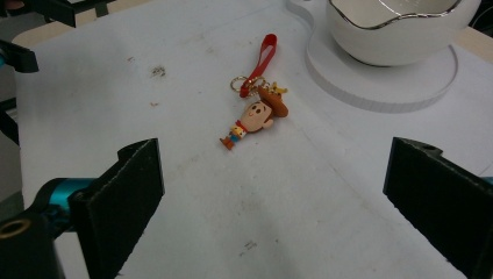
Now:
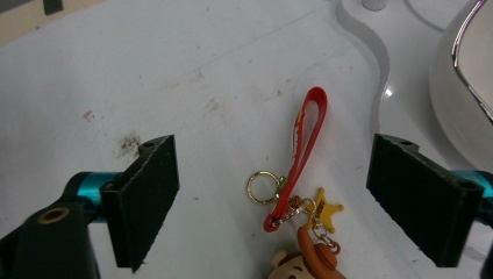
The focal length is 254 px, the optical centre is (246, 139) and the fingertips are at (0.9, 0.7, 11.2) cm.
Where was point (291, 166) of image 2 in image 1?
[255, 67]
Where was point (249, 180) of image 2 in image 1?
[232, 82]
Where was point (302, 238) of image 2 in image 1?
[260, 88]
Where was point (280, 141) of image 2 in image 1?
[251, 63]
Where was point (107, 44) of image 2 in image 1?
[142, 25]
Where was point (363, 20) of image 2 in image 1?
[300, 4]
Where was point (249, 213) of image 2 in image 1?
[231, 96]
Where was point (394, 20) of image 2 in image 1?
[318, 4]
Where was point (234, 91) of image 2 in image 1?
[223, 43]
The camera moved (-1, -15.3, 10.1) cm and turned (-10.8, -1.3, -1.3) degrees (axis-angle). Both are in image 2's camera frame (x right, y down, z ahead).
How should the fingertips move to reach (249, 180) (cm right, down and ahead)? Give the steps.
Same point in image 1: (232, 82)
Lens distortion: small
Corrected for the turn = (232, 82) rotated by (10.8, 1.3, 1.3) degrees = (239, 29)
Disparity in y = 29 - 180 = -151 px
Pixels from centre = 29 - 139 = -110 px
Depth = (focal length × move down - pixels from centre × move ahead) / disparity = (254 × (-15.3) - (-110) × 10.1) / (-151) = (-3886.2 - (-1111)) / (-151) = -2775.2 / (-151) = 18.4 cm
Right of the camera = (x - centre x) × depth / focal length = (249 - 246) × 18.4 / 254 = 0.2 cm
Down from the camera = (y - centre y) × depth / focal length = (180 - 139) × 18.4 / 254 = 3.0 cm
Offset = (right, down, depth) - fingertips = (0.2, 3.0, 18.4) - (0.9, 0.7, 11.2) = (-0.7, 2.3, 7.2) cm
Between the fingers? no
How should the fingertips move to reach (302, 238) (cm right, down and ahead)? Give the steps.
Same point in image 1: (260, 88)
Lens distortion: small
Corrected for the turn = (260, 88) rotated by (10.8, 1.3, 1.3) degrees = (269, 36)
Disparity in y = 36 - 238 = -202 px
Pixels from centre = 36 - 139 = -103 px
Depth = (focal length × move down - pixels from centre × move ahead) / disparity = (254 × (-15.3) - (-103) × 10.1) / (-202) = (-3886.2 - (-1040.3)) / (-202) = -2845.9 / (-202) = 14.1 cm
Right of the camera = (x - centre x) × depth / focal length = (302 - 246) × 14.1 / 254 = 3.1 cm
Down from the camera = (y - centre y) × depth / focal length = (238 - 139) × 14.1 / 254 = 5.5 cm
Offset = (right, down, depth) - fingertips = (3.1, 5.5, 14.1) - (0.9, 0.7, 11.2) = (2.2, 4.8, 2.9) cm
Between the fingers? no
